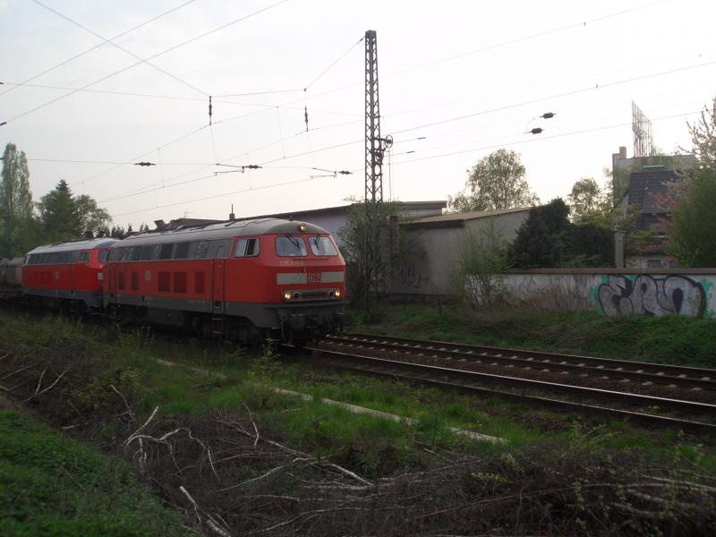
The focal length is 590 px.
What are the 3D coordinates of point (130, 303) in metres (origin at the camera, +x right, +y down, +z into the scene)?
(-7.27, 1.13, 18.77)

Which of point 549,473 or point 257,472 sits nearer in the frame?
point 549,473

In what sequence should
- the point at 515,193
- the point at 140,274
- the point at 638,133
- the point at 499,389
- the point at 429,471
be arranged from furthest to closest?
the point at 638,133, the point at 515,193, the point at 140,274, the point at 499,389, the point at 429,471

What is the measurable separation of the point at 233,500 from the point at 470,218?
69.4 feet

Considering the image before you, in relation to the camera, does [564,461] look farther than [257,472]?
No

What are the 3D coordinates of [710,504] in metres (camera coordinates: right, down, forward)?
(2.18, 1.46, 3.64)

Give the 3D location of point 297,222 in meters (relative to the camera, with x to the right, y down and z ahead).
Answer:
(-1.45, -1.11, 14.13)

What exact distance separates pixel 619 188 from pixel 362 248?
146 feet

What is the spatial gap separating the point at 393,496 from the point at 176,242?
12.8m

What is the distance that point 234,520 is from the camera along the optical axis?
5.07m

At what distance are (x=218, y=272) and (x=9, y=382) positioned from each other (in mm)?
5319

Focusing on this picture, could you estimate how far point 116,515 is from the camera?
4.20m

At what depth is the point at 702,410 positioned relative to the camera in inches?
340

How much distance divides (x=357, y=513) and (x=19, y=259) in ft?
116

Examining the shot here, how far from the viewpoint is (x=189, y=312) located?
15789 millimetres

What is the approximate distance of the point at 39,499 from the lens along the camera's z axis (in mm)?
4508

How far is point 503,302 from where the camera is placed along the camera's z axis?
19.5m

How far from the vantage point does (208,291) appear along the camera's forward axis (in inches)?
575

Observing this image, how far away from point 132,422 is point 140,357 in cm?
439

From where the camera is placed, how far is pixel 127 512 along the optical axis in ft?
14.3

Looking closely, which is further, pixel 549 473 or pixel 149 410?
pixel 149 410

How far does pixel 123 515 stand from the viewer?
4.21 metres

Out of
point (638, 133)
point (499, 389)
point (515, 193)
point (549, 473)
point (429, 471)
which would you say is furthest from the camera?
point (638, 133)
